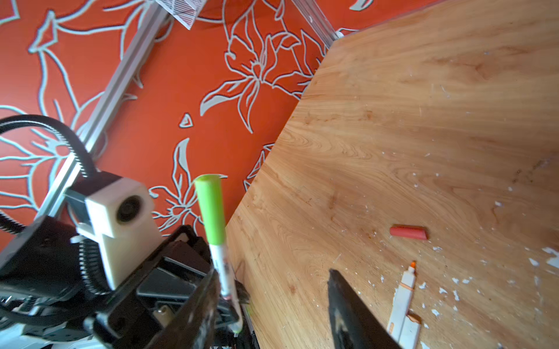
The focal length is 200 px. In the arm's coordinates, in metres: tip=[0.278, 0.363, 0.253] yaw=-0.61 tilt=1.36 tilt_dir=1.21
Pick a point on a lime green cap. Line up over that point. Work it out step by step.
Lime green cap: at (208, 182)
Spot straight below the gripper: (434, 330)
Error right in the image ≈ 0.002 m
Error up in the image ≈ 0.032 m
Image right, in the arm's axes = (cos(yaw), sin(yaw)) = (cos(-0.61), sin(-0.61)) = (0.820, -0.573)
Image up, in the arm's axes = (-sin(yaw), cos(yaw)) = (0.573, 0.820)
Move = error right × image right + error up × image up = 0.002 × (0.820, -0.573) + 0.032 × (0.573, 0.820) = (0.020, 0.025) m
New position = tip + move = (0.278, 0.363) + (0.020, 0.025) = (0.298, 0.388) m
Distance to move = √(0.020² + 0.025²) = 0.032 m
Lined up to begin with (within 0.02 m)? 0.032 ≥ 0.02, so no
